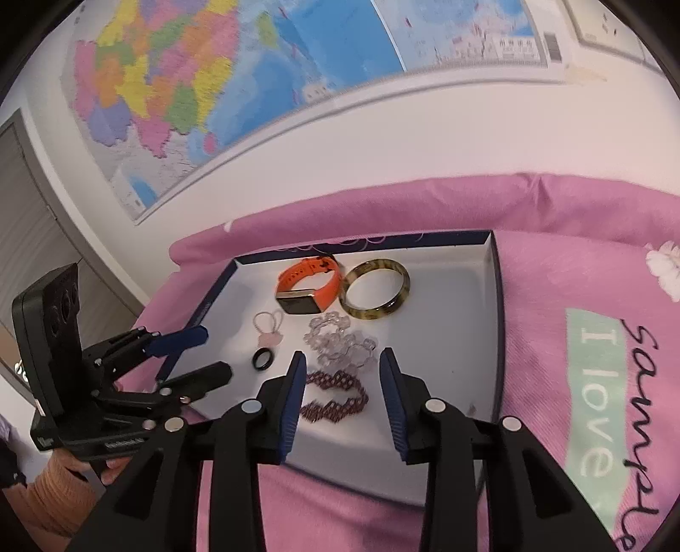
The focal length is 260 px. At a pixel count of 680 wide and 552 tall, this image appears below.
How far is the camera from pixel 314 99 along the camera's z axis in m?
0.21

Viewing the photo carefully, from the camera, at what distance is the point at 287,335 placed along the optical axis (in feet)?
0.74

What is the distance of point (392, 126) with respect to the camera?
0.21 m

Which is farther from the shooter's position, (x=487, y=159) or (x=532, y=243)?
(x=487, y=159)

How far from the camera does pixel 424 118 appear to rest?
0.19 m

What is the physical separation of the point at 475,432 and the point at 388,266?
0.570 ft

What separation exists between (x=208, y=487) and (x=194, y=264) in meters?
0.47

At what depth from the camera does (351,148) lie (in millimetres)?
248

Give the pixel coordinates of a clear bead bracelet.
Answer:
(340,342)

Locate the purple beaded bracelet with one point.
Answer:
(336, 399)

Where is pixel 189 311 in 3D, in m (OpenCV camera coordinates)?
(-0.226, 0.026, 0.340)

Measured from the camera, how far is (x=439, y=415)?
7.1 centimetres

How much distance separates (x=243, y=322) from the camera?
26.4 centimetres

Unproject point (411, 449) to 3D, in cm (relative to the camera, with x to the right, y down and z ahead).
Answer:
(2.0, 4.5, 6.3)

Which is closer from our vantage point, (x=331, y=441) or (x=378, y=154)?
(x=331, y=441)

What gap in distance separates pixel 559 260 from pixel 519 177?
91mm

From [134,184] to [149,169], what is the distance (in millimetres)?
118

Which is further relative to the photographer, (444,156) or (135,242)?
(135,242)

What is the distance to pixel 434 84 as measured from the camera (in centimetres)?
16.3
